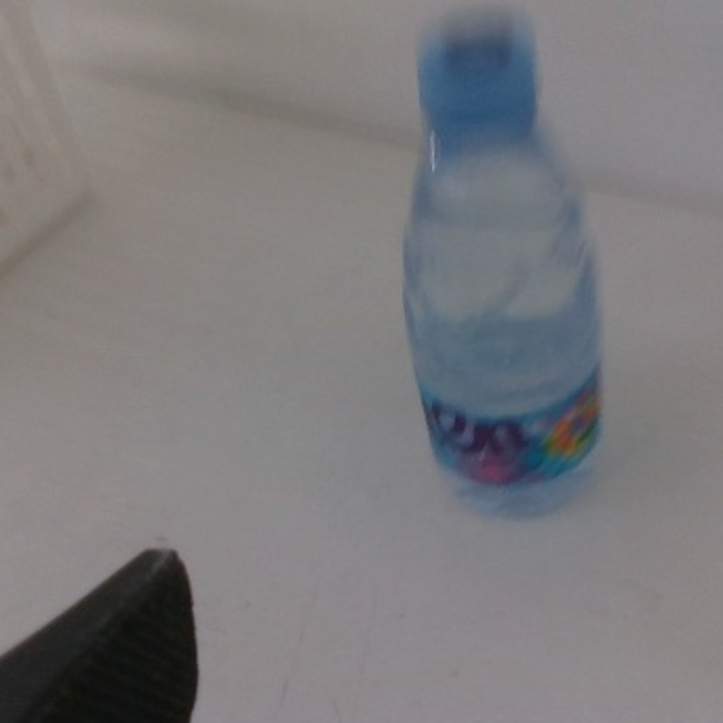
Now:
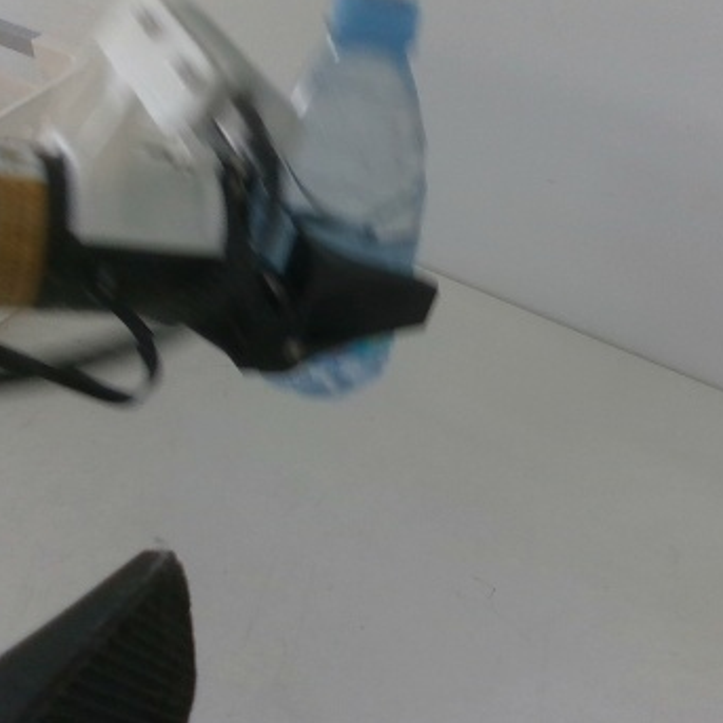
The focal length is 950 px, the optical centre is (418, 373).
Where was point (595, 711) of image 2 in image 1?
out of view
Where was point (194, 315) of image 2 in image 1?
moved
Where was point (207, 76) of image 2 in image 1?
moved
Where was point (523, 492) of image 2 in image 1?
[693, 435]
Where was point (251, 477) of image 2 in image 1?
[286, 461]
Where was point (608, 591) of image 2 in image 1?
out of view
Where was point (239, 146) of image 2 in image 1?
moved
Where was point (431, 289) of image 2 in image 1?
moved
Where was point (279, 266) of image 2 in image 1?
moved
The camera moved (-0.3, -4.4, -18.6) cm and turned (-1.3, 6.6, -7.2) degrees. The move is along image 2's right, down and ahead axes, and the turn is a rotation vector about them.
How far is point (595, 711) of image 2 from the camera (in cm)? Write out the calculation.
Same point in image 1: out of view, so can't triangulate
Depth ≈ 47.1 cm
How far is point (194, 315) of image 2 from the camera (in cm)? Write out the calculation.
Same point in image 1: it moved, so can't triangulate
Depth ≈ 32.1 cm
